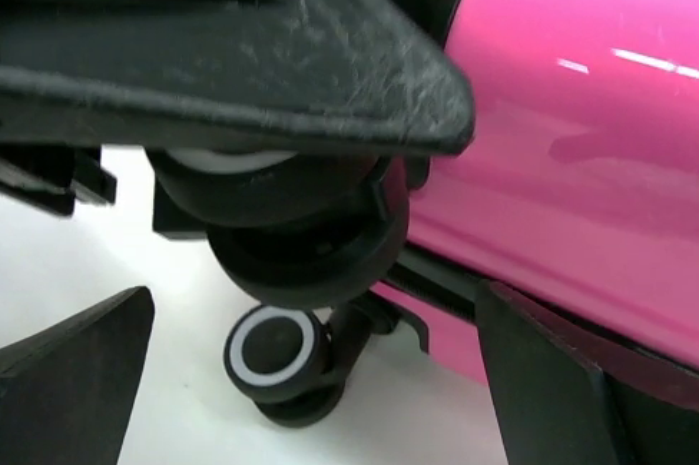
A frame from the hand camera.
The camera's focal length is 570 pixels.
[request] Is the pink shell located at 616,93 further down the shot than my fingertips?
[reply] no
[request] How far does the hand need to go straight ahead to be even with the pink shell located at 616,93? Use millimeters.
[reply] 28
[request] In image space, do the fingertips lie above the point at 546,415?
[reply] yes
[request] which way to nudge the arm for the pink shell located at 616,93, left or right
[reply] right
